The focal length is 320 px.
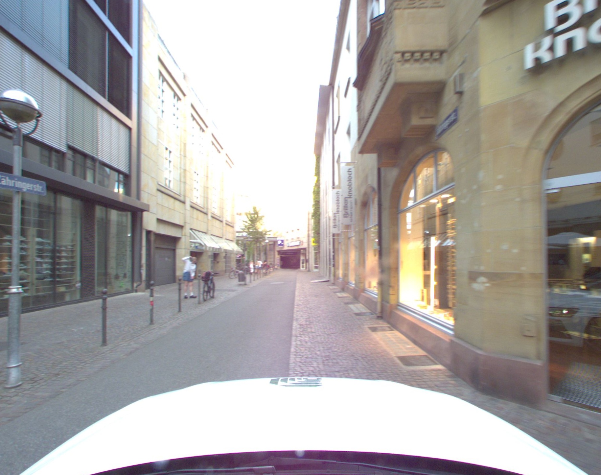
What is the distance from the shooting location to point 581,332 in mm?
7498

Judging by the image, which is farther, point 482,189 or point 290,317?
point 290,317

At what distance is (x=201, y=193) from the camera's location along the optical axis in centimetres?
2610

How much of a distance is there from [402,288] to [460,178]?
3.80 meters

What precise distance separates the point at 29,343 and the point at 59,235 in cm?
675

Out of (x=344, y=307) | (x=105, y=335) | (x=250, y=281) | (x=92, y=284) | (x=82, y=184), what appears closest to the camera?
(x=105, y=335)

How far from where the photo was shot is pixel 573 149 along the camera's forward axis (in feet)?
16.3

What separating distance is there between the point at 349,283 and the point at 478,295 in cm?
1146

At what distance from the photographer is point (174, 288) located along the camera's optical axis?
59.4ft

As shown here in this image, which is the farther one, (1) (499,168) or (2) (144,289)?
(2) (144,289)

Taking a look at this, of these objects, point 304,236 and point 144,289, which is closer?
point 144,289

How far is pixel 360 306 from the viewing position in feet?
32.3

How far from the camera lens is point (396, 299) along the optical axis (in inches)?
291

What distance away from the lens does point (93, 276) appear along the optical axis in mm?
11799

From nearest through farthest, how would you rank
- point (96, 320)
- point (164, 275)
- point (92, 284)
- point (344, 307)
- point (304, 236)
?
point (96, 320), point (344, 307), point (92, 284), point (164, 275), point (304, 236)

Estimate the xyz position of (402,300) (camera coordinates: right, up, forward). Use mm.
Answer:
(2339, -1455, 7346)

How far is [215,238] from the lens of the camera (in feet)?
93.4

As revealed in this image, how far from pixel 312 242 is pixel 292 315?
28.1 metres

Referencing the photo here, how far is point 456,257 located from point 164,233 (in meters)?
17.7

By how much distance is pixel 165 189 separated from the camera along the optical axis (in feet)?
61.8

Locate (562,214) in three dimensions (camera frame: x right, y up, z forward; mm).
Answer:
(11319, 933, 14213)

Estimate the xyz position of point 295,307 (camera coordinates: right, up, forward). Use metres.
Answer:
(-0.18, -2.26, 10.24)

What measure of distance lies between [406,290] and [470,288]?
3.66m
